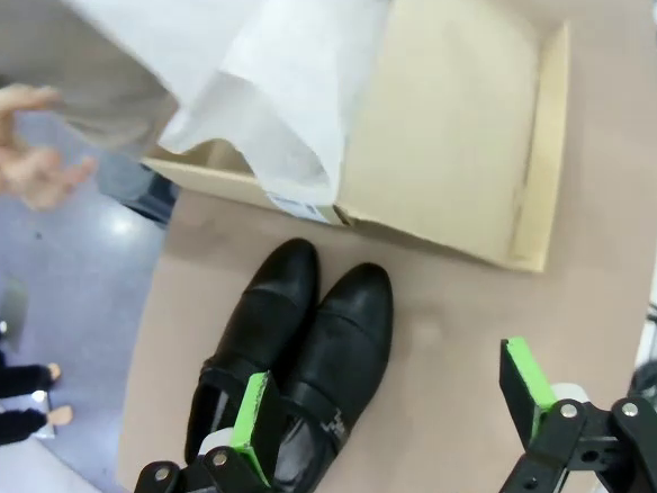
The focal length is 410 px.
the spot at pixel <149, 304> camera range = 19.4 in
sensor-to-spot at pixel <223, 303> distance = 18.5 in
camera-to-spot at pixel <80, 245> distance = 64.9 in
